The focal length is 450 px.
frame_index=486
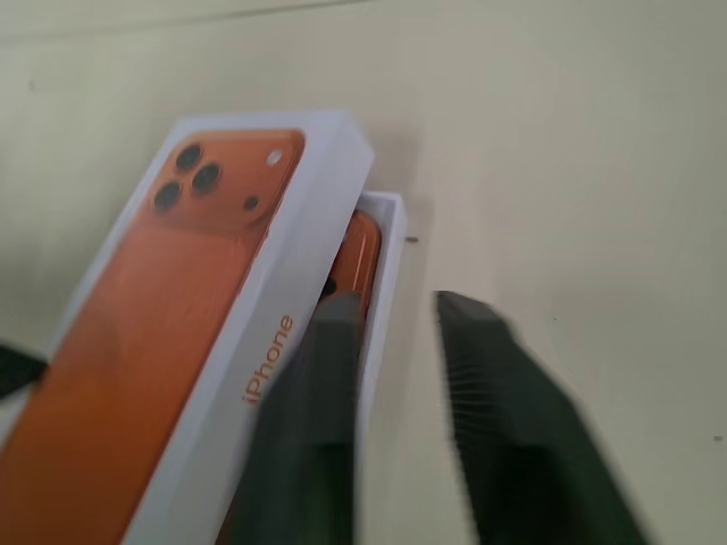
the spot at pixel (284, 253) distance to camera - 12.7 centimetres
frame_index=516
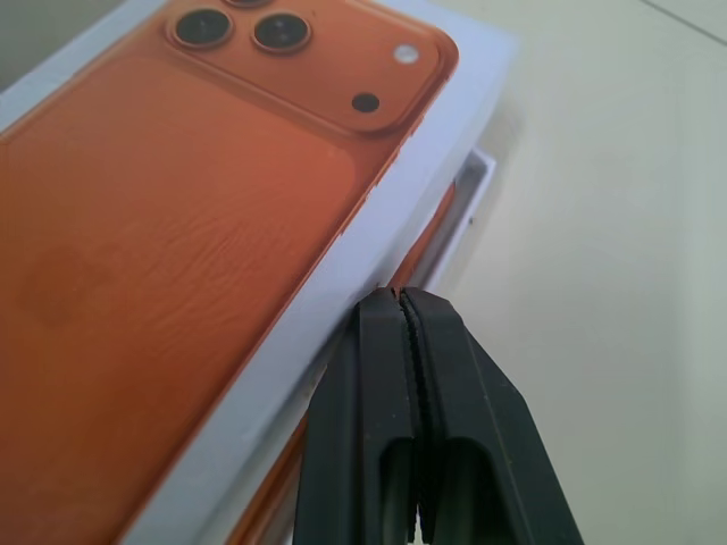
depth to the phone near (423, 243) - 10.7 centimetres
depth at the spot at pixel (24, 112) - 9.8 centimetres
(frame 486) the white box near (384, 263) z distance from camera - 14.6 centimetres
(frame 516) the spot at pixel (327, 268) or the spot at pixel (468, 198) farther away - the spot at pixel (468, 198)
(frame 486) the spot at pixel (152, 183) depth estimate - 15.9 centimetres
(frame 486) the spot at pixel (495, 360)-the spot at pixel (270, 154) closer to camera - the spot at pixel (495, 360)
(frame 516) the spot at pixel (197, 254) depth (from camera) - 8.6 centimetres
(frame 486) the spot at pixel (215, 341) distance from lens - 11.9 centimetres
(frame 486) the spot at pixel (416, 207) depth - 16.2 centimetres
